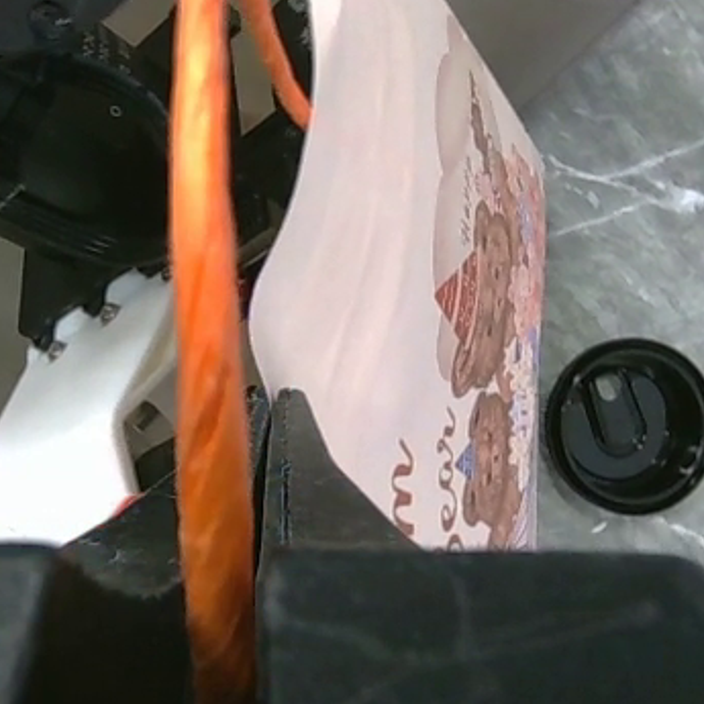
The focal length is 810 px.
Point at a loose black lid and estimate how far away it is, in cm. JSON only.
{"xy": [627, 425], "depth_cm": 42.0}
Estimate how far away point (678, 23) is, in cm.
45.8
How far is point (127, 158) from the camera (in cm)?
17.8
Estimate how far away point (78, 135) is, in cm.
17.0
